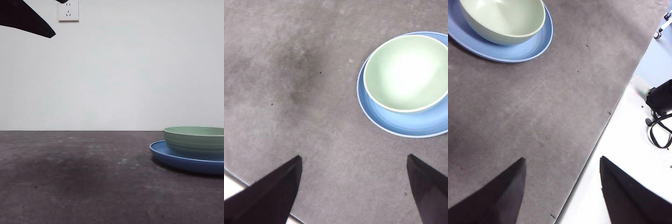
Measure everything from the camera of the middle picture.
Prompt: What's the depth of the green bowl located at column 410, row 72 in this frame?
Response: ~375 mm

Prompt: Determine the distance from the green bowl located at column 410, row 72 to pixel column 301, row 83.
Response: ~221 mm

Prompt: Work out how far pixel column 329, row 215 is from the camera's viewpoint.
Response: ~326 mm

Prompt: Which of the two, pixel column 234, row 53 or pixel column 301, row 83, is further from the camera?
Response: pixel column 234, row 53

